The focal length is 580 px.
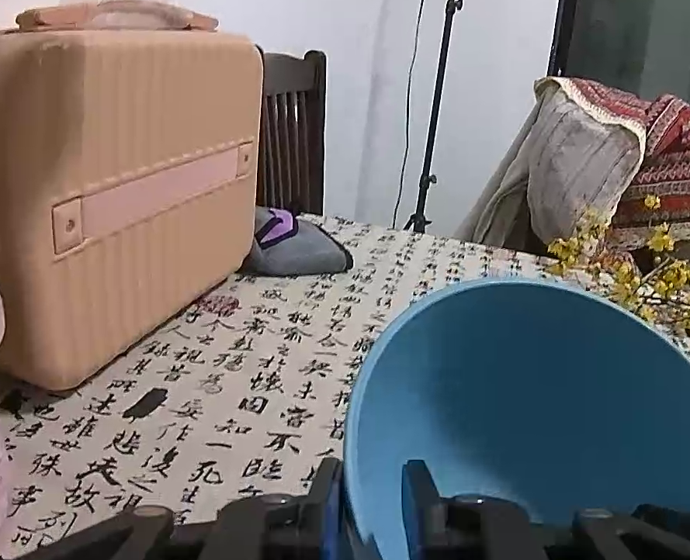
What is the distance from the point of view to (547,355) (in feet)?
0.695

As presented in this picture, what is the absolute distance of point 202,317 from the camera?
50.5cm

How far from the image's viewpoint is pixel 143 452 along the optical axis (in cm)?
33.2

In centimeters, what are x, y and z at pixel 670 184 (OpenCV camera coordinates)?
(70.0, -22.2, 110.9)

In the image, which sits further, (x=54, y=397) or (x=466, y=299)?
(x=54, y=397)

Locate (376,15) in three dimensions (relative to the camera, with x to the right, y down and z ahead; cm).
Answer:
(9.7, -89.7, 181.6)

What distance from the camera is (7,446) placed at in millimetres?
311

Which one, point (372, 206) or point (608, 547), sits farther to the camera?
point (372, 206)

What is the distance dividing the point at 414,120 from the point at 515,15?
0.526 metres

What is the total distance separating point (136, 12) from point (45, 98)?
0.135 m

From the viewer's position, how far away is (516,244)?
134.6 cm

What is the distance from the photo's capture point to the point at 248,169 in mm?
544

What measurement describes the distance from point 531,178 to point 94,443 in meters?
1.105

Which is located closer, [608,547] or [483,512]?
[608,547]

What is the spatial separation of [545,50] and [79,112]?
1.907 metres

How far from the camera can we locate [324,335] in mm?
500

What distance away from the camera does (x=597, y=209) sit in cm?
102.6
